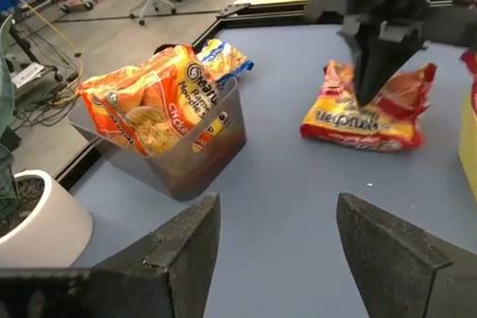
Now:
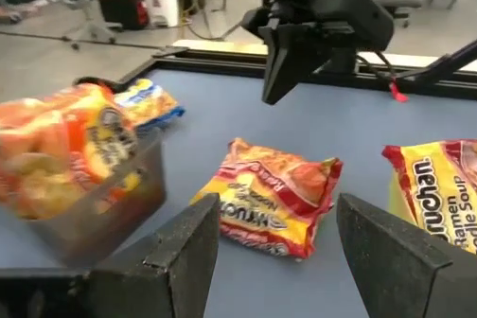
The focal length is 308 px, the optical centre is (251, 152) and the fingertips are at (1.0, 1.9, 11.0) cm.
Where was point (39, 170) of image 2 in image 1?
[147, 121]
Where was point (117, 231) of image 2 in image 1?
[209, 169]
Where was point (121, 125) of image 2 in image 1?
[204, 78]
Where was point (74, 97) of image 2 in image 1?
[165, 58]
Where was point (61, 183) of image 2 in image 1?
[164, 130]
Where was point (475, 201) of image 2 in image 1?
out of view
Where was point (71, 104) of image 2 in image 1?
[164, 64]
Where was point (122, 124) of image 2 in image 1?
[205, 77]
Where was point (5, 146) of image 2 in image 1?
[123, 102]
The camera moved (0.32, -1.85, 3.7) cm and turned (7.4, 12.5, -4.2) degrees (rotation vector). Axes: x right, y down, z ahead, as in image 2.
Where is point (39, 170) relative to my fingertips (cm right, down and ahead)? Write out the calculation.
Match in image 1: (147, 121)
Lens distortion: small, but there's too little parallax to triangulate reliably
Depth ≈ 25.1 cm
Right of the camera ≈ -17.5 cm
Down from the camera ≈ 1.5 cm
Offset = (right, down, depth) - fingertips = (-17.5, 1.5, 25.1) - (1.0, 1.9, 11.0) = (-18.5, -0.4, 14.1) cm
Between the fingers? no
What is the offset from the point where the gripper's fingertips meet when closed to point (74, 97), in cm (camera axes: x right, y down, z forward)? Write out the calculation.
Match in image 1: (165, 58)
Lens distortion: small, but there's too little parallax to triangulate reliably
Depth ≈ 27.5 cm
Right of the camera ≈ -16.0 cm
Down from the camera ≈ -5.0 cm
Offset = (right, down, depth) - fingertips = (-16.0, -5.0, 27.5) - (1.0, 1.9, 11.0) = (-17.0, -6.9, 16.5) cm
Between the fingers? no
